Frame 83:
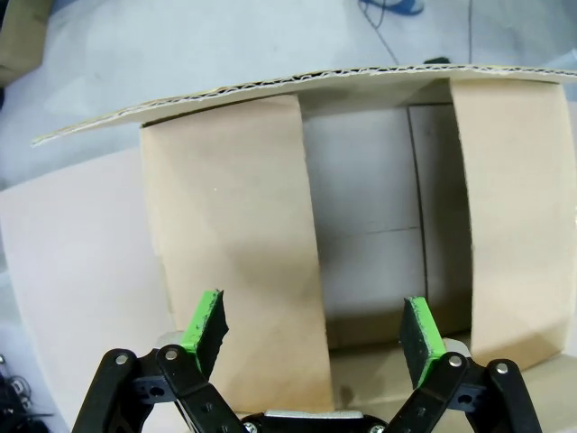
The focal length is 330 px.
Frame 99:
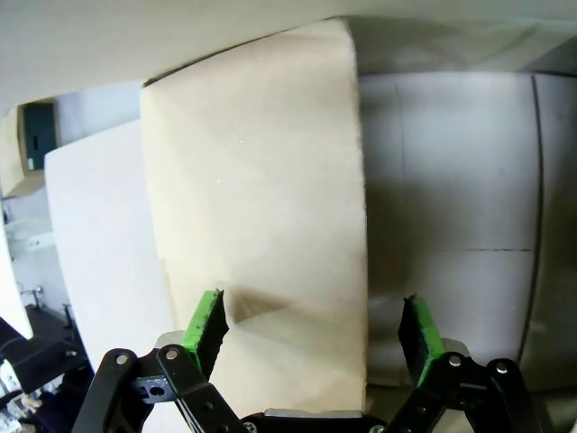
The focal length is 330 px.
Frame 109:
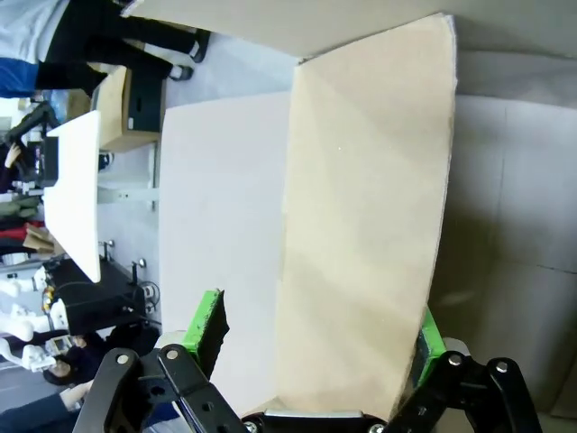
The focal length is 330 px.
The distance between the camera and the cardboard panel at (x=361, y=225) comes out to 6.7 in.
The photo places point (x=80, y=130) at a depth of 44.4 in.
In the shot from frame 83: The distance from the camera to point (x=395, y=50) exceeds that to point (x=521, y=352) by 3.5 in.
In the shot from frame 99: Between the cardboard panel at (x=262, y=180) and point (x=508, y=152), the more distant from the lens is point (x=508, y=152).
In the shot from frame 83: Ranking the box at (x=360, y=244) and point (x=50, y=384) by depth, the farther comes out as point (x=50, y=384).
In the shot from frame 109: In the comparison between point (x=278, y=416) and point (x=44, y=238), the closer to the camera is point (x=278, y=416).
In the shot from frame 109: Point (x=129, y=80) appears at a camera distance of 82.8 in.
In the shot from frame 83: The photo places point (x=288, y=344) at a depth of 9.2 in.
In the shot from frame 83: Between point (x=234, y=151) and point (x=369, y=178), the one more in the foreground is point (x=234, y=151).
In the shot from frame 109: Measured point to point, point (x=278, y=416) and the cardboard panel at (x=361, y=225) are 4.4 in apart.
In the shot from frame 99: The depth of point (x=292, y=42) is 4.4 in.
